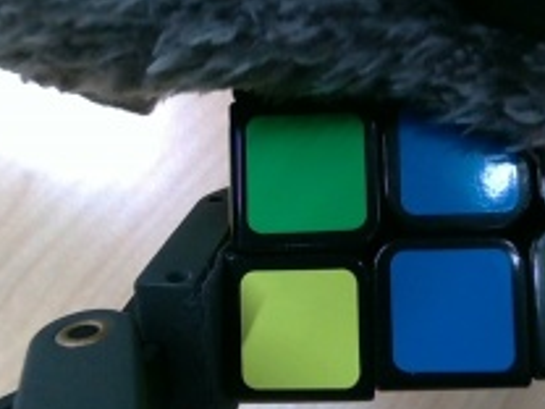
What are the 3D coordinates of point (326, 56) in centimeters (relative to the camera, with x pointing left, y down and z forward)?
(-0.7, -1.8, 6.8)

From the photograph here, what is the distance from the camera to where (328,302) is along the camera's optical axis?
63mm

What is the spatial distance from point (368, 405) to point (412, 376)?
114 millimetres

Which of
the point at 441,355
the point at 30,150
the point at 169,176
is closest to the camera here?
the point at 441,355

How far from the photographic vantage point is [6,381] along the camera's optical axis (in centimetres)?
21.1

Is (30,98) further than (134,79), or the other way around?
(30,98)

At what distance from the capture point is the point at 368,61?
6.8cm

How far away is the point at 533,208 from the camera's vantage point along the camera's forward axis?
61mm

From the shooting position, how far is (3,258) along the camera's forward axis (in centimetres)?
24.4

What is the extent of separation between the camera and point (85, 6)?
0.229ft

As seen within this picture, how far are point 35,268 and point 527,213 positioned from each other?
0.696 feet

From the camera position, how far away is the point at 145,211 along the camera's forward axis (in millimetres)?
235

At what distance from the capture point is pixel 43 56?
7.5 cm

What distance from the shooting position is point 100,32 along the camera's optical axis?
0.071 m

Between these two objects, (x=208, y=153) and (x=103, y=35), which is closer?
(x=103, y=35)

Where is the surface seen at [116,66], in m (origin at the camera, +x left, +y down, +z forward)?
(0.019, -0.017, 0.075)

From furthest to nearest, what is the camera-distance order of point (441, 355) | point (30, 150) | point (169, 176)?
point (30, 150)
point (169, 176)
point (441, 355)

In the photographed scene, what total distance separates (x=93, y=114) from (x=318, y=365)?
0.237 metres

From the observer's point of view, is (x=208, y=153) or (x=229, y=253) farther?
(x=208, y=153)

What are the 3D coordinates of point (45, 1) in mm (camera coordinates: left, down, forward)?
(25, -23, 70)

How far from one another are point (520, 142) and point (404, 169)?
1.4 centimetres

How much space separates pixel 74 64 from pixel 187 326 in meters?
0.035

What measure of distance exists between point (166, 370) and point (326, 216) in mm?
26
